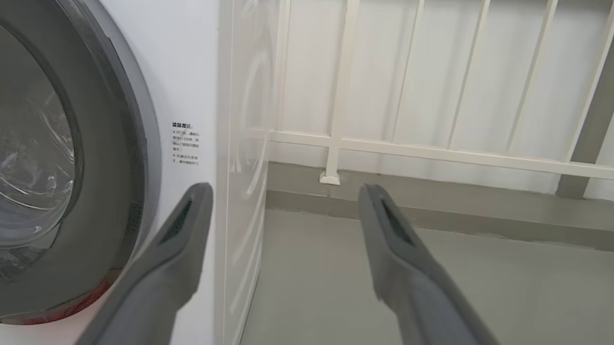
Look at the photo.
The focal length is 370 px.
**I'm trying to tell which is farther from the camera, the spot at pixel [477, 91] or the spot at pixel [84, 238].
A: the spot at pixel [477, 91]
B: the spot at pixel [84, 238]**
A

**I'm trying to tell which is farther from the camera, the white railing at pixel [470, 157] or the spot at pixel [214, 327].
A: the spot at pixel [214, 327]
B: the white railing at pixel [470, 157]**
B

**I'm trying to tell which is farther from the camera, the spot at pixel [328, 244] or the spot at pixel [384, 38].
A: the spot at pixel [328, 244]
B: the spot at pixel [384, 38]**
B

